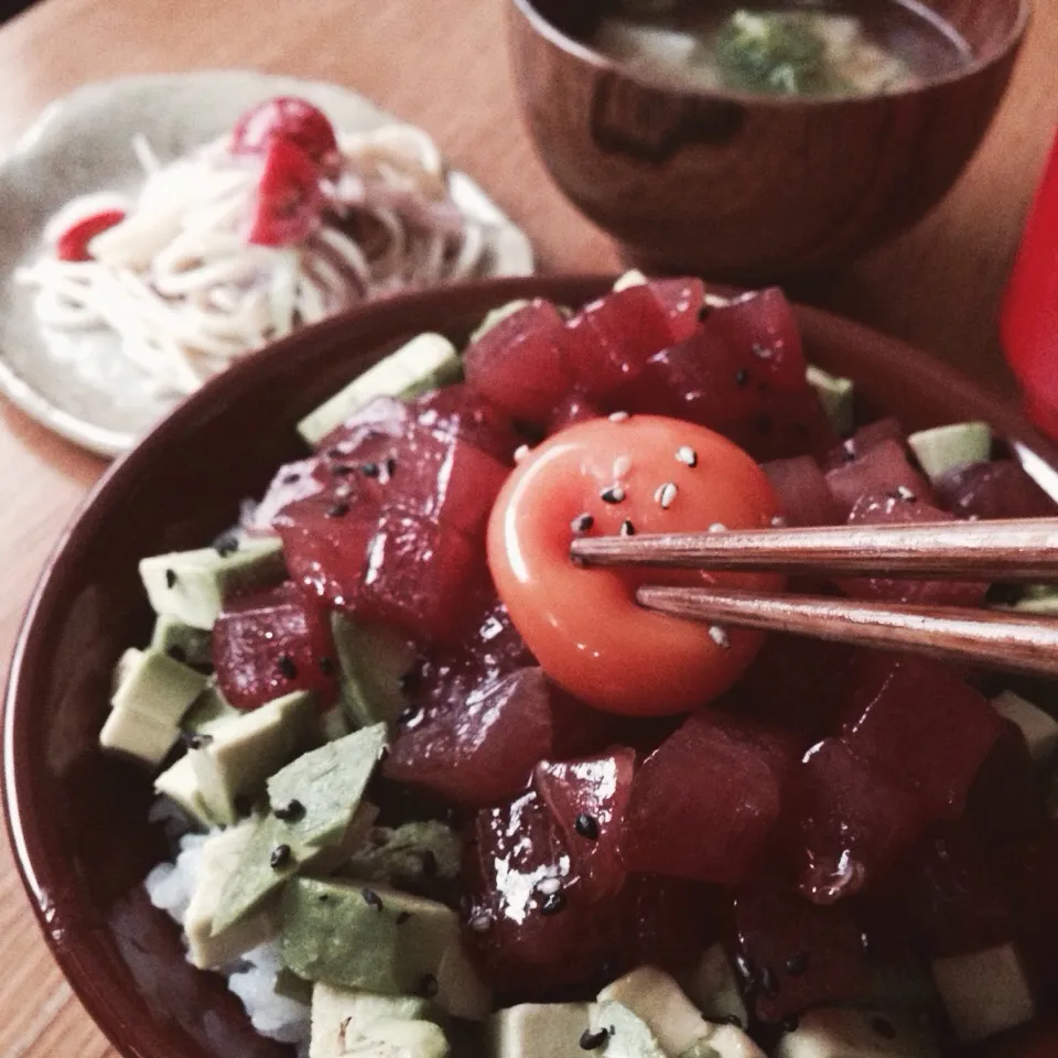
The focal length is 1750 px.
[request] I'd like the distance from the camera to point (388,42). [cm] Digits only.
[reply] 40.6
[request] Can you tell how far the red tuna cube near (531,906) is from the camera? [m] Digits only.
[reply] 0.212
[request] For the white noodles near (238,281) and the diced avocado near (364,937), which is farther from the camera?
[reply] white noodles
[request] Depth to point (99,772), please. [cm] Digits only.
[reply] 23.7
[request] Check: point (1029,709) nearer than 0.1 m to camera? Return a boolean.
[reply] false
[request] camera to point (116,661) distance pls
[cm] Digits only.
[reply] 24.8
